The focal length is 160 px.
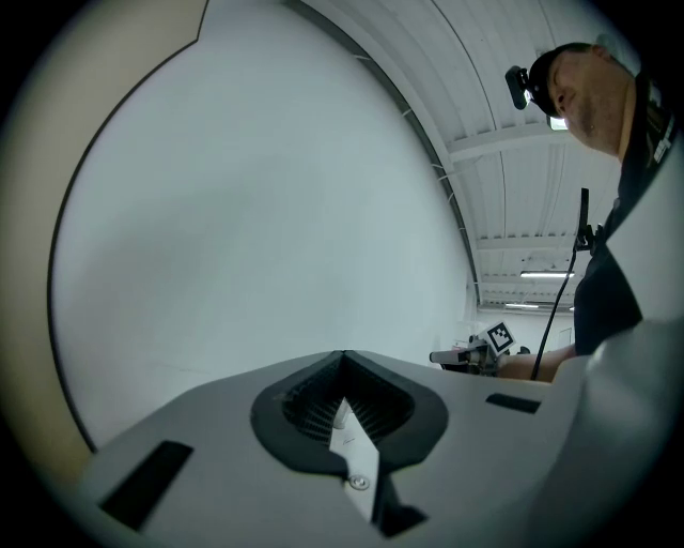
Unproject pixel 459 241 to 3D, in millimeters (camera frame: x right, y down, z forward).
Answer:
(1755, -478, 2101)

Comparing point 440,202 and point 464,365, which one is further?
point 440,202

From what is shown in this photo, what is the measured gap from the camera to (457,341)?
1.026 metres

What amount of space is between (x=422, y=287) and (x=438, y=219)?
76.1cm

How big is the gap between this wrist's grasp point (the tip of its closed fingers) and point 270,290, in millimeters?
324

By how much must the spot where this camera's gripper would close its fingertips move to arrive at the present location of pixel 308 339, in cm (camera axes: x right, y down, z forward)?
(-10.6, 14.0, 33.4)

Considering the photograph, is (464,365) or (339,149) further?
(339,149)

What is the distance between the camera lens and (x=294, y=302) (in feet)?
1.376

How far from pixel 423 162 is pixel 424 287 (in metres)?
1.100

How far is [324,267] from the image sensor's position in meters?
0.485

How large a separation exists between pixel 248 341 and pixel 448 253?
6.116ft

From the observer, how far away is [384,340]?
0.706 m

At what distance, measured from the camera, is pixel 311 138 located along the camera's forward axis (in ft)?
1.449

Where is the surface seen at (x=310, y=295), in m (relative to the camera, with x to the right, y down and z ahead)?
(-0.090, 0.065, 0.452)

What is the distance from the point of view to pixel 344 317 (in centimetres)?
54.0

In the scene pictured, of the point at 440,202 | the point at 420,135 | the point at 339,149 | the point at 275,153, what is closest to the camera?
the point at 275,153

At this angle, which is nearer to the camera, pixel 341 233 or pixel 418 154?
pixel 341 233

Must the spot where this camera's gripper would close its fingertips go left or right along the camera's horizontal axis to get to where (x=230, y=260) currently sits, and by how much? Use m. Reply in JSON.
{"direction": "left", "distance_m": 0.254}

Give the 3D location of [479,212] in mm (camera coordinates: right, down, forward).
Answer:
(1986, -880, 1847)

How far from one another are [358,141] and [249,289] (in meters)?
0.729

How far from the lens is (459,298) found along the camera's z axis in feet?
6.726

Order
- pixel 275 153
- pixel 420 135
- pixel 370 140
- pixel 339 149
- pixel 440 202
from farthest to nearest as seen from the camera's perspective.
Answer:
1. pixel 440 202
2. pixel 420 135
3. pixel 370 140
4. pixel 339 149
5. pixel 275 153

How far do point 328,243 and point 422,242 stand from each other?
2.627ft

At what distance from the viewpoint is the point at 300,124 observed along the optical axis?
412 millimetres

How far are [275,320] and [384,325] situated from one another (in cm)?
49.7

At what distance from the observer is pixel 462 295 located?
7.463 feet

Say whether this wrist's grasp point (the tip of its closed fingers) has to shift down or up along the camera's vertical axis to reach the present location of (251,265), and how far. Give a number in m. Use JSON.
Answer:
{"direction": "up", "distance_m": 0.070}
